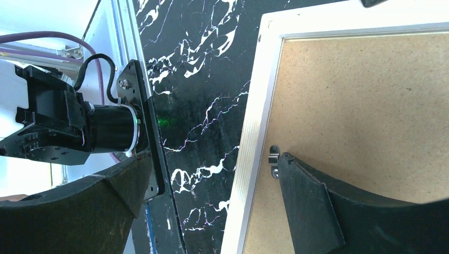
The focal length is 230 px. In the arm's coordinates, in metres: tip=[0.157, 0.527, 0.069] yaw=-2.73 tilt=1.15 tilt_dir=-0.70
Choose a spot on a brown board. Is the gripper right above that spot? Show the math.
Brown board: at (359, 120)
Going straight down, the gripper lands at: (241, 155)
Gap right in the picture ~ 0.077 m
Gap up in the picture ~ 0.019 m
Picture right, in the arm's axes = (cos(yaw), sin(yaw)) = (cos(-2.73), sin(-2.73)) = (-0.916, -0.400)
Picture up, in the arm's axes = (-sin(yaw), cos(yaw)) = (0.400, -0.916)
Move = gap right * picture right + gap up * picture up = 0.077 * (-0.916, -0.400) + 0.019 * (0.400, -0.916) = (-0.063, -0.048) m
New position = tip + move = (0.157, 0.527) + (-0.063, -0.048) = (0.094, 0.479) m
Distance to move = sqrt((-0.063)**2 + (-0.048)**2) = 0.079 m
Lined up (within 0.02 m)? 0.079 >= 0.02, so no
